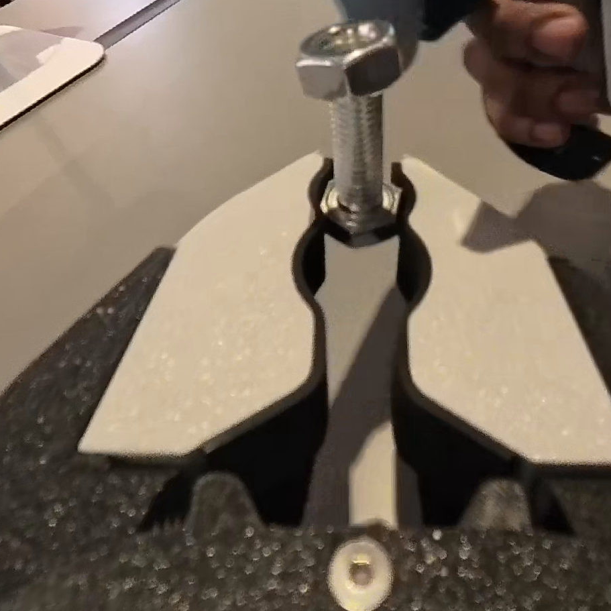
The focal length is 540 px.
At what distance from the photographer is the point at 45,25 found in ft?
1.606

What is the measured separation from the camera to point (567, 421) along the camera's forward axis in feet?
0.224

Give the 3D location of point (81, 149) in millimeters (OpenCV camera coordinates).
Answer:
(-144, -106, 358)

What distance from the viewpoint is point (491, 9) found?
0.157 meters

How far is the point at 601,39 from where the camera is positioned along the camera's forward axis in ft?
0.497

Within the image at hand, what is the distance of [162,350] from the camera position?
0.081 meters

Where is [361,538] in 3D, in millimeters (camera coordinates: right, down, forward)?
(6, 21, 57)

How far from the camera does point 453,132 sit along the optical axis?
30.7 cm

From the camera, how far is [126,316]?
0.086 meters

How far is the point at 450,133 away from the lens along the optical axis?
308 millimetres

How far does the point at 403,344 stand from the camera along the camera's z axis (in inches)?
3.11

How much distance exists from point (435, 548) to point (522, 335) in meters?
0.035

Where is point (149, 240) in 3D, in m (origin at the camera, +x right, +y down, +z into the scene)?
(-0.080, -0.039, 0.296)
